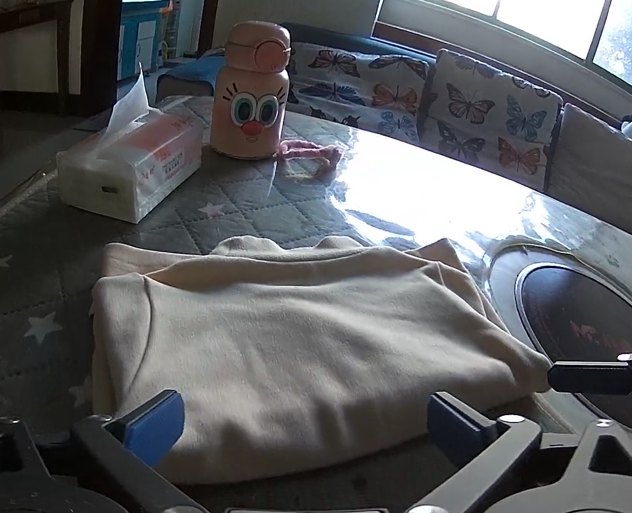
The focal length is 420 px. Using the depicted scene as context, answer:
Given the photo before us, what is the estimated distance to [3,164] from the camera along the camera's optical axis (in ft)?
5.573

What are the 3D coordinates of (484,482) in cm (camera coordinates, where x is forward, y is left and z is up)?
(6.6, -3.2, -4.1)

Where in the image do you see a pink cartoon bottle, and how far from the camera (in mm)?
(253, 95), 413 mm

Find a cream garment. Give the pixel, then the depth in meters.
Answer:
[298, 344], 0.225 meters

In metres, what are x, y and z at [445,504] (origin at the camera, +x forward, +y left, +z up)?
(0.061, -0.023, -0.042)

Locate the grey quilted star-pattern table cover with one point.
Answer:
(247,203)

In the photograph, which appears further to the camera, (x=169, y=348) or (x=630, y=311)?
(x=630, y=311)

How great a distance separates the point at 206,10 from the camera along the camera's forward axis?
1857 millimetres

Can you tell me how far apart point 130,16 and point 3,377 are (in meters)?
3.286

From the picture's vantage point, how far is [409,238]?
39.5 centimetres

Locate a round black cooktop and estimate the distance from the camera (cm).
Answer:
(592, 327), 35.0 cm

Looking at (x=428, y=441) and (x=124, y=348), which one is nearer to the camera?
(x=124, y=348)

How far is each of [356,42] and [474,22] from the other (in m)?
1.017

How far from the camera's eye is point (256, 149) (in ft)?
1.482

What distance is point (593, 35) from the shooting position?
2072 millimetres

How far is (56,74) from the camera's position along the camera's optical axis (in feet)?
6.919

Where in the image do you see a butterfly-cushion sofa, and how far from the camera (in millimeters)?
(473, 107), 1652 millimeters

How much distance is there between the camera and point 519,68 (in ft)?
7.321

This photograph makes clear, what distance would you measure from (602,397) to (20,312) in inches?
17.14

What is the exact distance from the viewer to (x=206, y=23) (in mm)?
1892

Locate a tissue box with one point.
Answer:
(128, 163)

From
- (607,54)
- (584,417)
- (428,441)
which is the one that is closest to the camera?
(428,441)

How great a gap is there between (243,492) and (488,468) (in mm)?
140
